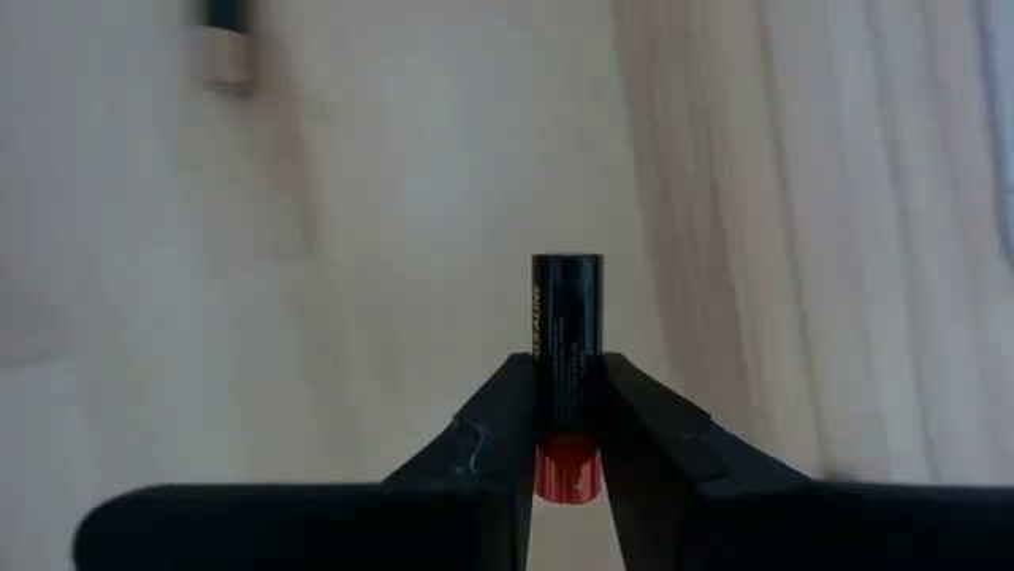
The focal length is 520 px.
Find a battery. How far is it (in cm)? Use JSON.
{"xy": [564, 272], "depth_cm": 9.4}
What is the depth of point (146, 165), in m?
0.171
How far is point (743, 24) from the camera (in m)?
0.171
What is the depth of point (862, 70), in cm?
17.3
